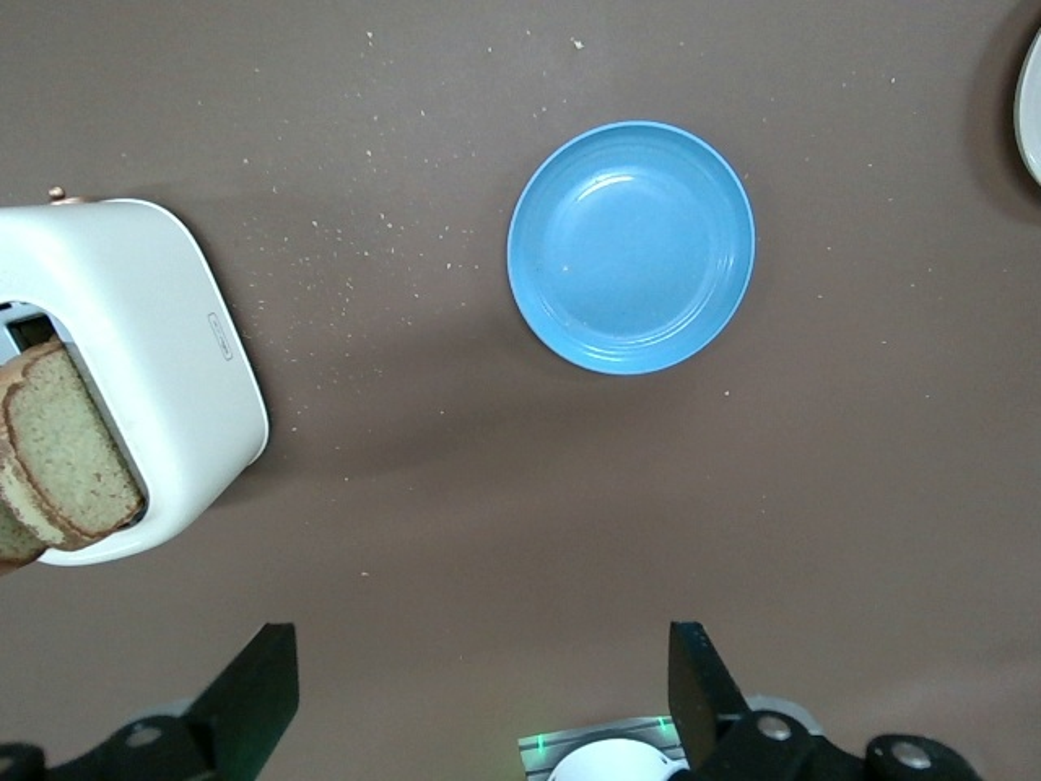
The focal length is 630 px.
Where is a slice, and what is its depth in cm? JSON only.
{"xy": [67, 480], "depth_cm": 34.0}
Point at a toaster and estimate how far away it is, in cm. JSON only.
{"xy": [106, 275], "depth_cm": 37.2}
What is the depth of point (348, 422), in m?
0.557
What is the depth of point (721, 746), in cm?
10.3
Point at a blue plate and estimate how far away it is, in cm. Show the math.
Pixel: (630, 244)
Endpoints: (631, 122), (631, 373)
Size in pixels = 373 - 122 = 251 px
Physical size: about 19.6 cm
Distance = focal length * physical size / size in pixels = 630 * 19.6 / 251 = 49.2 cm
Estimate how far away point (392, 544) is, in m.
0.598
